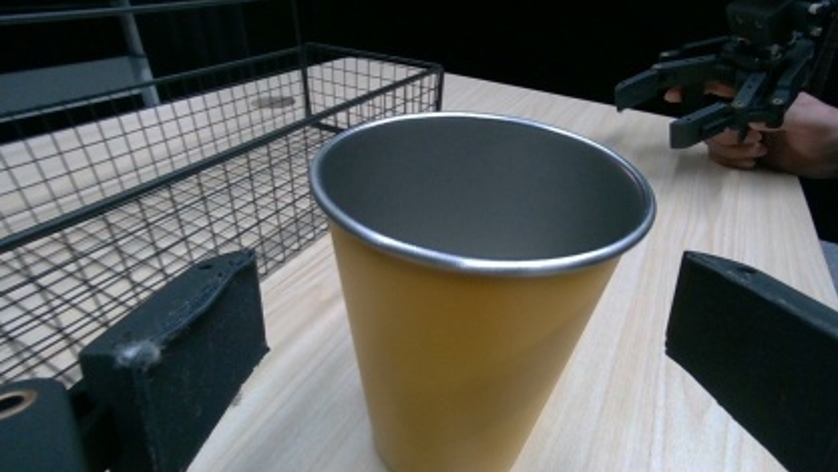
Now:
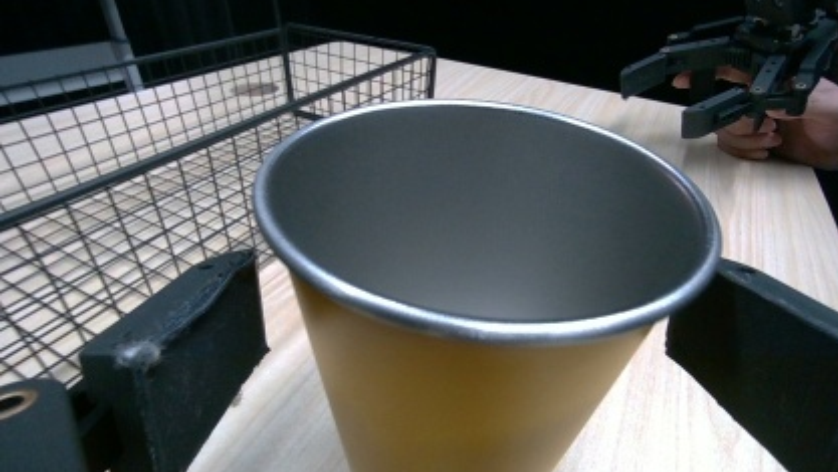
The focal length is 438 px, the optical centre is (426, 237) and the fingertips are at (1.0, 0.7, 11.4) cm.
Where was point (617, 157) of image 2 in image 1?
[588, 158]
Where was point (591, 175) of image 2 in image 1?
[570, 173]
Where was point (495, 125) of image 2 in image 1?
[493, 133]
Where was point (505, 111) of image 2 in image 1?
[502, 122]
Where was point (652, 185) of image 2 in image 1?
[614, 178]
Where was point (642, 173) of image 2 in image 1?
[606, 169]
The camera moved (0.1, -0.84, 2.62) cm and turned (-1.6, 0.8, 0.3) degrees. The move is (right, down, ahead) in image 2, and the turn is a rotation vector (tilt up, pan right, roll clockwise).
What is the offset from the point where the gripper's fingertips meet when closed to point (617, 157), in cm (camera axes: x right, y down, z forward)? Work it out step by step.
In image 1: (588, 158)
Lens distortion: small
Corrected for the turn = (588, 158) rotated by (1.6, -0.8, -0.3) degrees = (581, 145)
Disparity in x = 581 - 617 = -36 px
Pixels from centre = 581 - 426 = 155 px
Depth = (focal length · move right - pixels from centre · move ahead) / disparity = (438 · 0.1 - 155 · 2.62) / (-36) = (43.8 - 406.1) / (-36) = -362.3 / (-36) = 10.1 cm
Right of the camera = (x - centre x) · depth / focal length = (617 - 426) · 10.1 / 438 = 4.4 cm
Down from the camera = (y - centre y) · depth / focal length = (157 - 237) · 10.1 / 438 = -1.8 cm
From the fingertips = (right, down, depth) - fingertips = (4.4, -1.8, 10.1) - (1.0, 0.7, 11.4) = (3.4, -2.5, -1.3) cm
Between the fingers? no
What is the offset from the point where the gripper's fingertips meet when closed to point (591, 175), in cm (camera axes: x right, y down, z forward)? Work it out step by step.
In image 1: (570, 173)
Lens distortion: small
Corrected for the turn = (570, 173) rotated by (1.6, -0.8, -0.3) degrees = (564, 160)
Disparity in x = 564 - 591 = -27 px
Pixels from centre = 564 - 426 = 138 px
Depth = (focal length · move right - pixels from centre · move ahead) / disparity = (438 · 0.1 - 138 · 2.62) / (-27) = (43.8 - 361.56) / (-27) = -317.76 / (-27) = 11.8 cm
Right of the camera = (x - centre x) · depth / focal length = (591 - 426) · 11.8 / 438 = 4.4 cm
Down from the camera = (y - centre y) · depth / focal length = (175 - 237) · 11.8 / 438 = -1.7 cm
From the fingertips = (right, down, depth) - fingertips = (4.4, -1.7, 11.8) - (1.0, 0.7, 11.4) = (3.4, -2.4, 0.4) cm
Between the fingers? no
